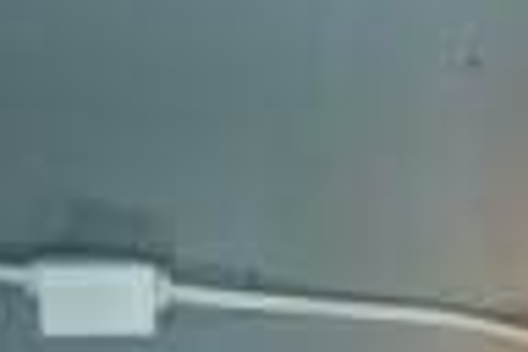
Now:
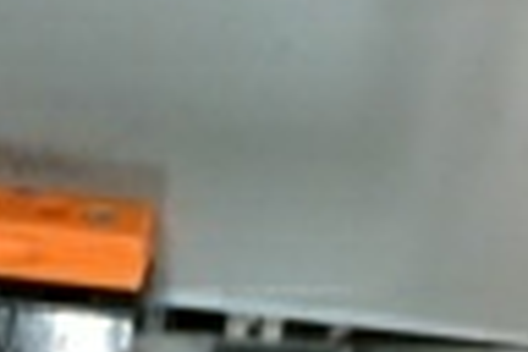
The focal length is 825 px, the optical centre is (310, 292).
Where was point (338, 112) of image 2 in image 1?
out of view
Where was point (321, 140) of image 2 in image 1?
out of view
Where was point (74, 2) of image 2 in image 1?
out of view
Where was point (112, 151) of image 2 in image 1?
out of view
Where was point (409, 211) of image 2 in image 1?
out of view
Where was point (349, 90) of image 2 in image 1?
out of view
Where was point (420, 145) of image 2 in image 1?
out of view
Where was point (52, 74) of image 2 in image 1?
out of view
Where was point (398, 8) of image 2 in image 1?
out of view
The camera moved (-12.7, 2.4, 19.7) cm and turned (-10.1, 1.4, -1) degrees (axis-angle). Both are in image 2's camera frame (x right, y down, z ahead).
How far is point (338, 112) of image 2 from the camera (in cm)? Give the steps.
In image 1: out of view, so can't triangulate
Depth by eye ≈ 18.0 cm
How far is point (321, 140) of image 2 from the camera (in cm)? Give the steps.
In image 1: out of view, so can't triangulate
Depth by eye ≈ 18.3 cm
